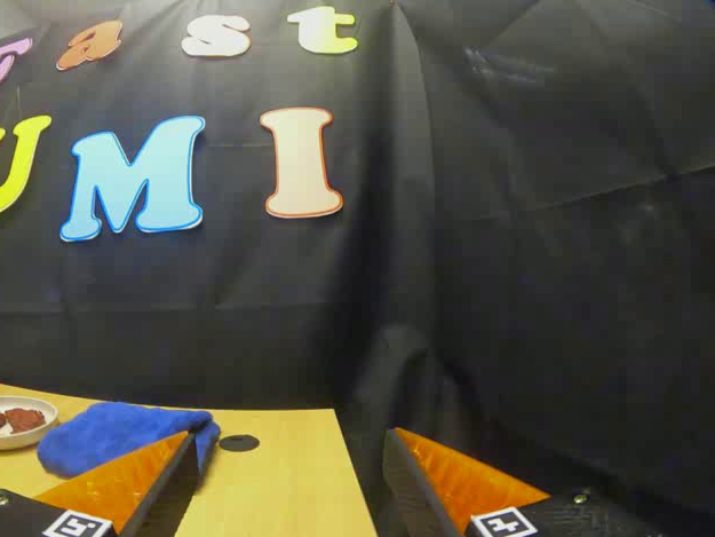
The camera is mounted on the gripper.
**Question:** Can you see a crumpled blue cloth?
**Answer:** Yep.

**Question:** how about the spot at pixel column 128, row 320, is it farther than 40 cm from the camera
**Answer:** Yep.

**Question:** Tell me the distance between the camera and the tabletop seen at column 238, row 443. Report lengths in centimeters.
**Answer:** 45.3 cm.

